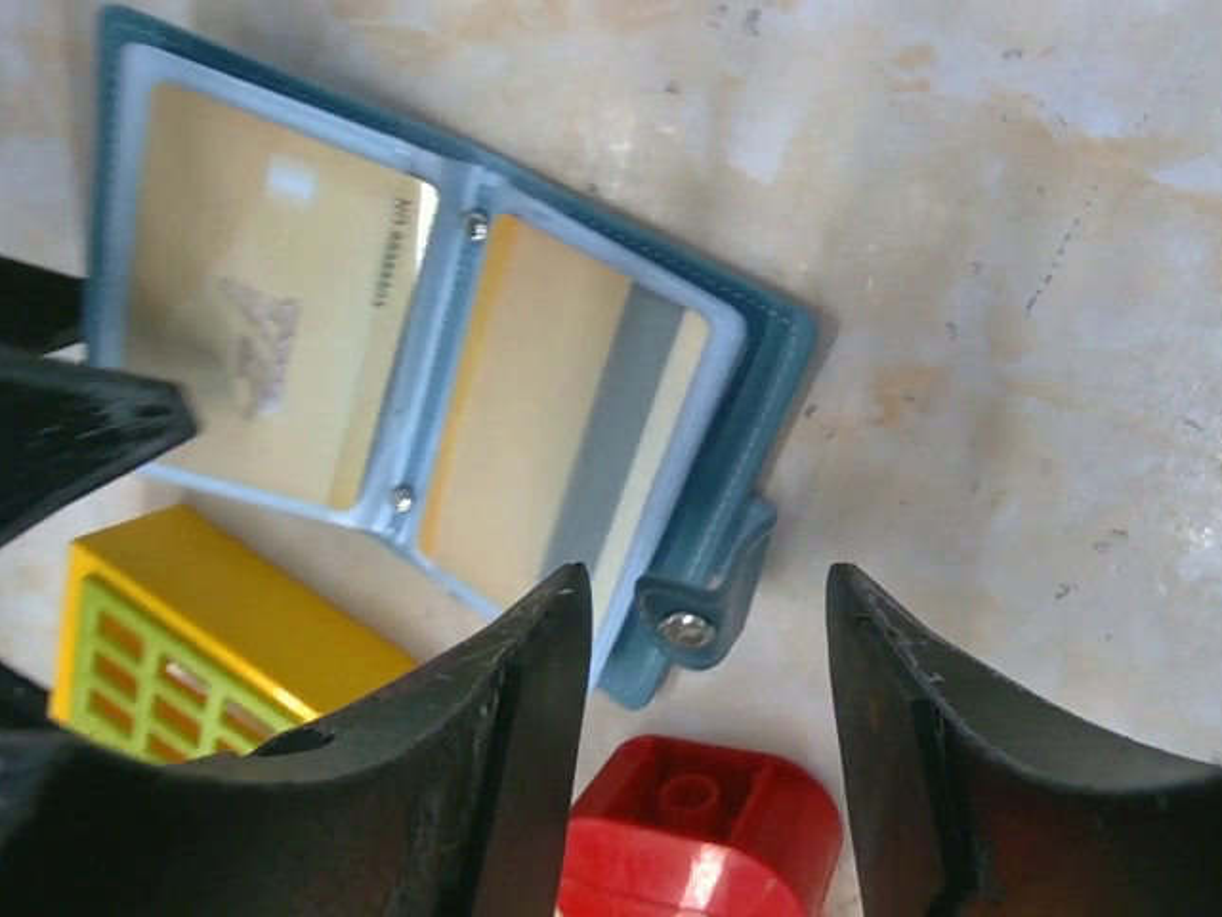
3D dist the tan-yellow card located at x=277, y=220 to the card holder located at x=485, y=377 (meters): 0.05
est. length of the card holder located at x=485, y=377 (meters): 0.15
